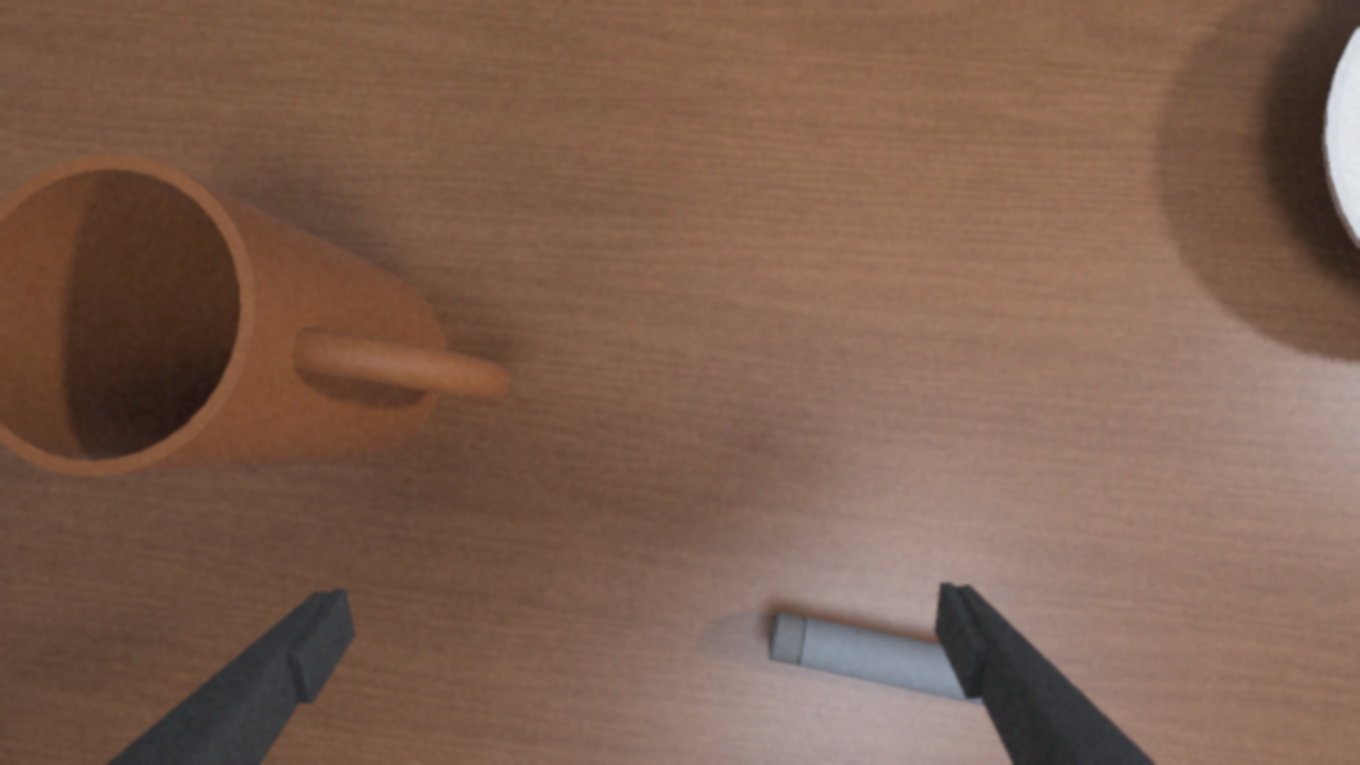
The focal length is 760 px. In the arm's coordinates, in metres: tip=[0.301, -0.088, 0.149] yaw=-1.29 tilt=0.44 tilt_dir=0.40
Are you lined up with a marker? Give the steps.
Marker: pixel (863, 655)
Where the gripper would land: (683, 533)
Error right in the picture: about 0.054 m
Error up in the picture: about -0.034 m
Picture right, in the arm's axes = (cos(yaw), sin(yaw)) = (cos(-1.29), sin(-1.29)) = (0.277, -0.961)
Picture up, in the arm's axes = (-sin(yaw), cos(yaw)) = (0.961, 0.277)
Move = error right * picture right + error up * picture up = 0.054 * (0.277, -0.961) + (-0.034) * (0.961, 0.277) = (-0.018, -0.061) m
New position = tip + move = (0.301, -0.088) + (-0.018, -0.061) = (0.283, -0.149) m
Length of the move = sqrt((-0.018)^2 + (-0.061)^2) = 0.064 m
Lined up (within 0.02 m)? 0.064 >= 0.02, so no
